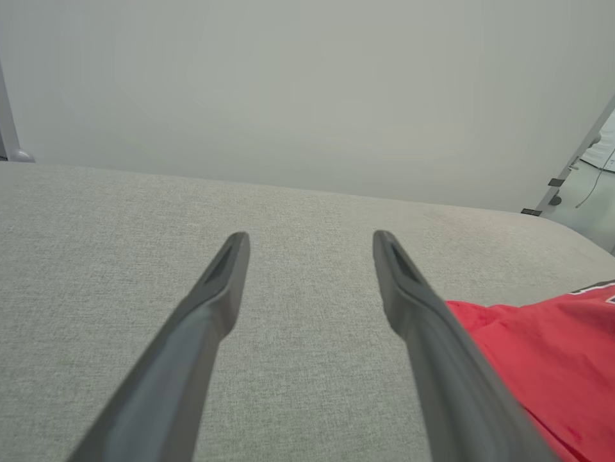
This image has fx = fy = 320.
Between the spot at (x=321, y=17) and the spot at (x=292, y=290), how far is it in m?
0.468
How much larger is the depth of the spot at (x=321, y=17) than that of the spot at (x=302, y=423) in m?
0.315
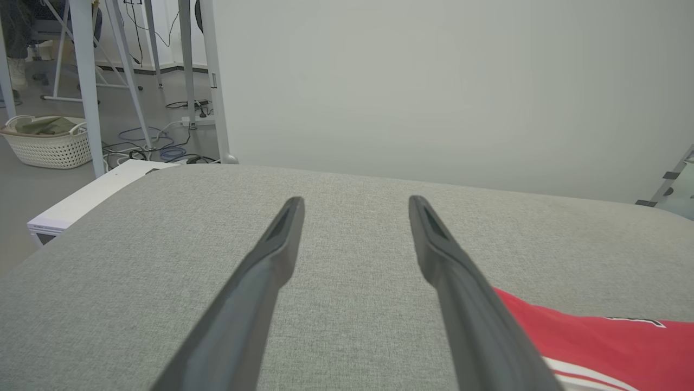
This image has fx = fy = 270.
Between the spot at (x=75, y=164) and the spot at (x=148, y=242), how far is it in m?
1.170
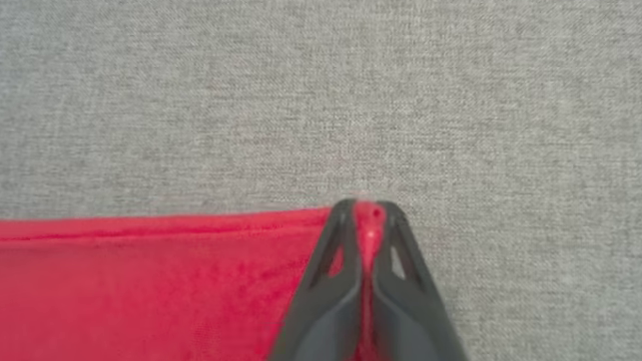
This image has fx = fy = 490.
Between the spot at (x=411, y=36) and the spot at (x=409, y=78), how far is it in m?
0.015
